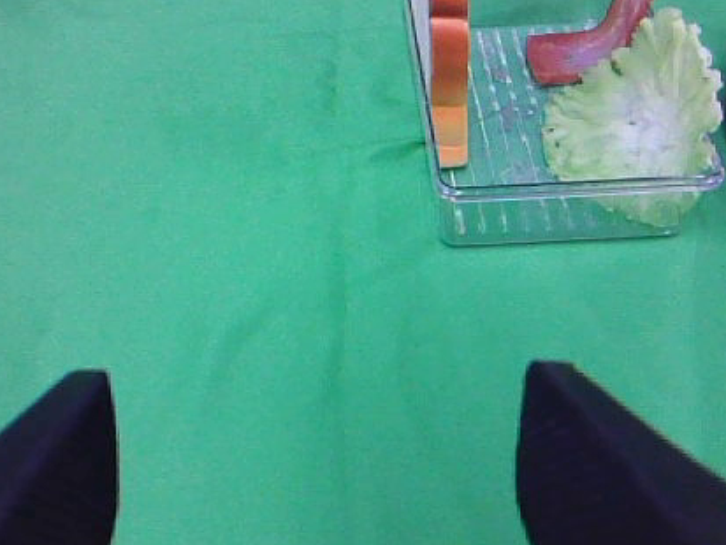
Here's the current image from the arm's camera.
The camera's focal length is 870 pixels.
**Tell me the distance between point 188,486 and the green cloth located at 160,167. Tell me briefly.**
186 millimeters

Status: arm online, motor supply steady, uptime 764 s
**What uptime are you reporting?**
764 s

**what is distance of point 250,134 to the camera
Tell me briefly.**
Point 250,134 sits about 492 millimeters away.

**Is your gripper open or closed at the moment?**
My gripper is open, with its two fingers spread wide apart.

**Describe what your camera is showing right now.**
A clear tray holding a frilly pale green leaf, a curved red item and an orange item sits on a green cloth, with two dark gripper fingers at the bottom corners.

**Are the camera and point 83,141 more than 760 millimeters apart? Write 1 for yes and 0 for no.**
0

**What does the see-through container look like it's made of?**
It looks like clear plastic.

